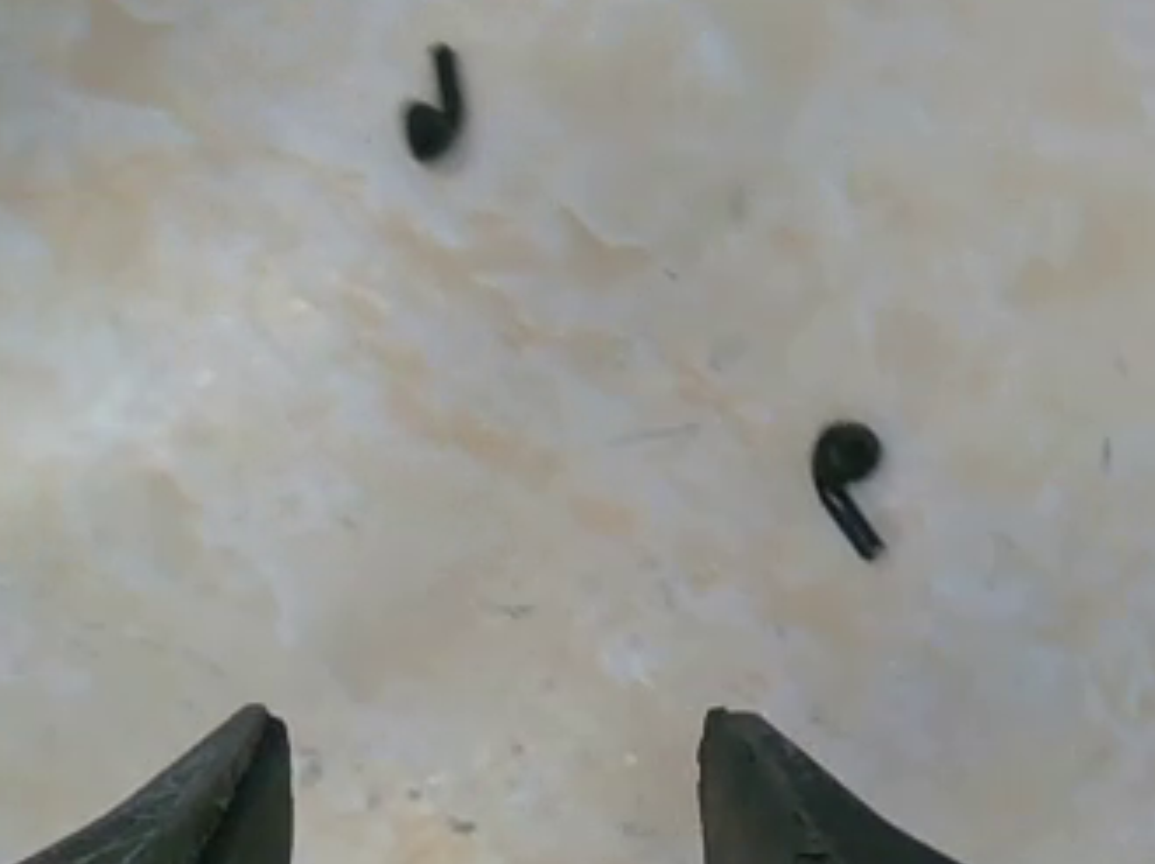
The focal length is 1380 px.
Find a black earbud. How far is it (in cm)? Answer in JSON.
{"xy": [845, 456], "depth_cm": 32.3}
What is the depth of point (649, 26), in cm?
34.8
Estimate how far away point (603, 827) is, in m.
0.329
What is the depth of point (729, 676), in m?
0.327
